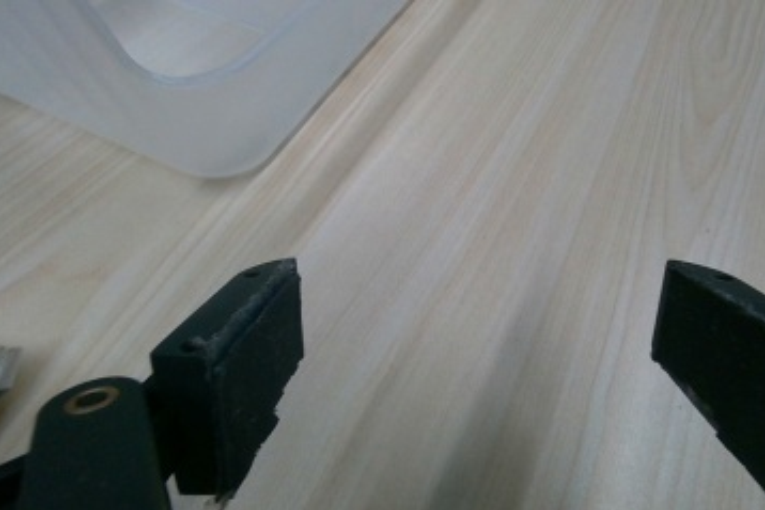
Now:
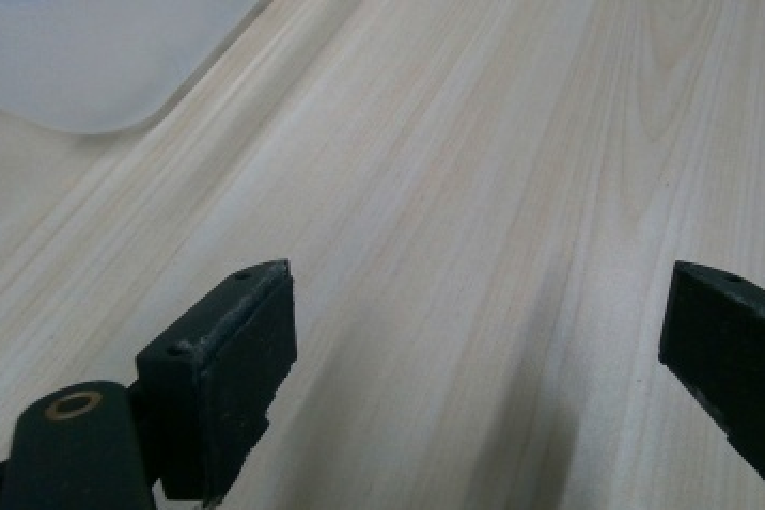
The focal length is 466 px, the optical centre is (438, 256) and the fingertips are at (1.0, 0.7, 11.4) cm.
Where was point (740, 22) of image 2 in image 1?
out of view
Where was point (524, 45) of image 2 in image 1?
[575, 103]
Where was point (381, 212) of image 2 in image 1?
[449, 248]
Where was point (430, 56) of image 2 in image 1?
[491, 113]
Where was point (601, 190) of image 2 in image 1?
[645, 234]
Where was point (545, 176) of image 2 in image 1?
[594, 220]
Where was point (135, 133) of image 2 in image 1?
[247, 177]
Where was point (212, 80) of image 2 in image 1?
[308, 131]
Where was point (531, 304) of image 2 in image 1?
[580, 333]
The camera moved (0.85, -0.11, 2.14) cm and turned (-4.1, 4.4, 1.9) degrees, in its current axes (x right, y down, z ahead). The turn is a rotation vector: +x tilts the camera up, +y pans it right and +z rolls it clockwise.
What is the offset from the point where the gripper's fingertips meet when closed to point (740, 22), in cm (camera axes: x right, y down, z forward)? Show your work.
Same point in image 1: out of view, so can't triangulate
Depth ≈ 21.9 cm
Right of the camera ≈ 14.4 cm
Down from the camera ≈ -11.2 cm
Offset = (right, down, depth) − fingertips = (14.4, -11.2, 21.9) − (1.0, 0.7, 11.4) = (13.4, -11.9, 10.5) cm
Between the fingers? no
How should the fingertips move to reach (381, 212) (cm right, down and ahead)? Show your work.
Same point in image 1: (449, 248)
Lens distortion: small
Corrected for the turn = (449, 248) rotated by (4.1, -4.4, -1.9) degrees = (412, 215)
Shift in x = 412 − 381 = 31 px
Pixels from centre = 412 − 438 = -26 px
Depth = (focal length × move right − pixels from centre × move ahead) / shift = (466 × 0.85 − (-26) × 2.14) / 31 = (396.1 − (-55.64)) / 31 = 451.74 / 31 = 14.6 cm
Right of the camera = (x − centre x) × depth / focal length = (381 − 438) × 14.6 / 466 = -1.8 cm
Down from the camera = (y − centre y) × depth / focal length = (212 − 256) × 14.6 / 466 = -1.4 cm
Offset = (right, down, depth) − fingertips = (-1.8, -1.4, 14.6) − (1.0, 0.7, 11.4) = (-2.8, -2.1, 3.2) cm
Between the fingers? no
